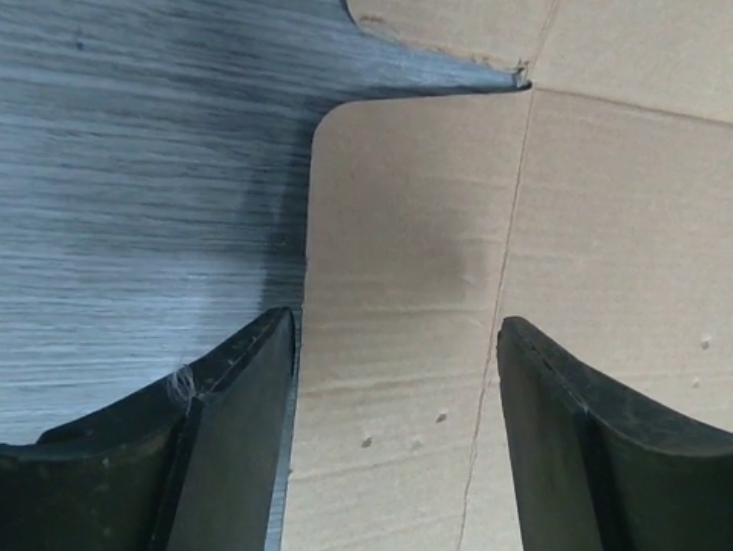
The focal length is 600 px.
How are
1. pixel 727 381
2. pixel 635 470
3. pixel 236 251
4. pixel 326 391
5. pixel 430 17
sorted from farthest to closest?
pixel 727 381, pixel 326 391, pixel 236 251, pixel 430 17, pixel 635 470

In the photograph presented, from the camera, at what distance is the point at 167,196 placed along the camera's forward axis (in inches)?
5.65

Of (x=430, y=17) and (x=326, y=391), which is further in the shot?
(x=326, y=391)

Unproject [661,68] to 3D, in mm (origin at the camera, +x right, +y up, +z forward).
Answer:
(83, 58, 161)

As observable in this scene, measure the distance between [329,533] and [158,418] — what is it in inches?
5.49

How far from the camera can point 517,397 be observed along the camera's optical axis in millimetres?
121

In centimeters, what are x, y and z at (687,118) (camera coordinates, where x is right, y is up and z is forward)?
(9.8, 4.8, 17.4)

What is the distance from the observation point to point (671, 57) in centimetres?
16.0

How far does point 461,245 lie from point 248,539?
9.6 cm

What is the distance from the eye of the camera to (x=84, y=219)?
0.463 feet

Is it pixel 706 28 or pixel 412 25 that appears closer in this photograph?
pixel 412 25

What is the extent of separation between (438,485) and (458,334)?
5.9cm

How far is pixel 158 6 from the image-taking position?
120 millimetres

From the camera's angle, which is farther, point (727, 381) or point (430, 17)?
point (727, 381)

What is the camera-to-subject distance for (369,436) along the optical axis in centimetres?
19.1

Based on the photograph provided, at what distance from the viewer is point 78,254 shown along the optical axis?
0.478 feet

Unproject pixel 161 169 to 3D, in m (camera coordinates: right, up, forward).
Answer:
(-0.047, 0.025, 0.139)

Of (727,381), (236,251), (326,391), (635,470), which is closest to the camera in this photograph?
(635,470)

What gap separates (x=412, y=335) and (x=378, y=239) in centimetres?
3.4

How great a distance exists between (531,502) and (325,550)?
117mm

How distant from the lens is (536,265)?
18.1cm

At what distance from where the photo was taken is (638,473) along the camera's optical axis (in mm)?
61

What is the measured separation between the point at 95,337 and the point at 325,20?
99 mm
